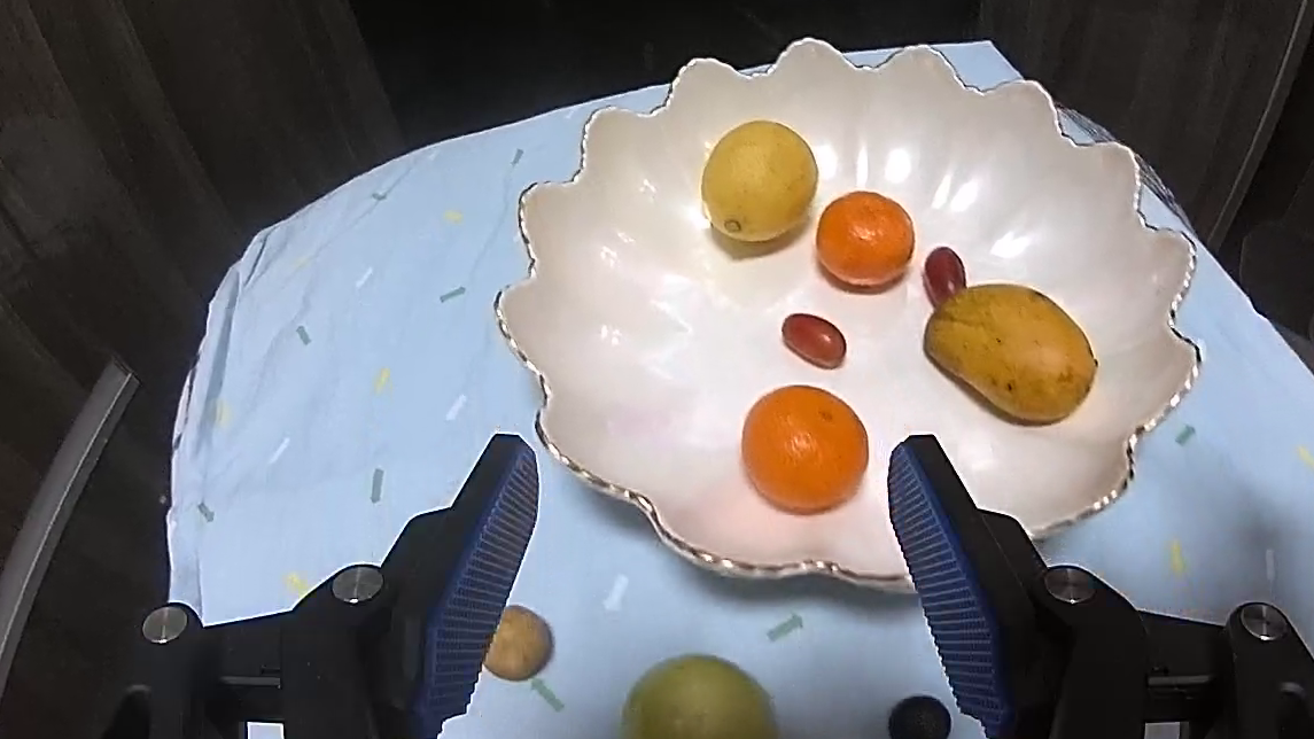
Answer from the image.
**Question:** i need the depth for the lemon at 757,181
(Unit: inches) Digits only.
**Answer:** 12.5

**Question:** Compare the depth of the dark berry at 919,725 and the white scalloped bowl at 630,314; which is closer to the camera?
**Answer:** dark berry

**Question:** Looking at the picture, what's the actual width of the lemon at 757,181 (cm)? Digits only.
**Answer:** 5.6

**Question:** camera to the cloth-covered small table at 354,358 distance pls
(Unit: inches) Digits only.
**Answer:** 12.7

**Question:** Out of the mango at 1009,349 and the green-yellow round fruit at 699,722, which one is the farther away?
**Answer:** mango

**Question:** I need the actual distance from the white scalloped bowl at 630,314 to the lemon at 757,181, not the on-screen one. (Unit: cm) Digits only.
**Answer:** 8.3

